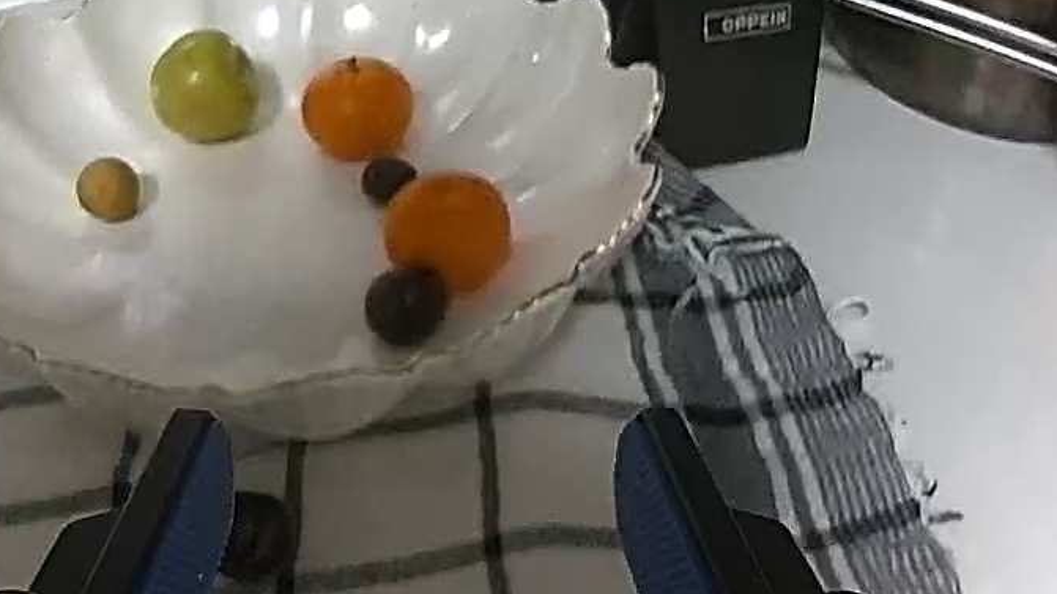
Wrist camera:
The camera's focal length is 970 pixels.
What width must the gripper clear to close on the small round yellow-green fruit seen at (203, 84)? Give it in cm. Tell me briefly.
Maybe 5 cm.

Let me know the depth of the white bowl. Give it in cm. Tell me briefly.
35 cm or so.

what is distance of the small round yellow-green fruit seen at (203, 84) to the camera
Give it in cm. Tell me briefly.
41 cm.

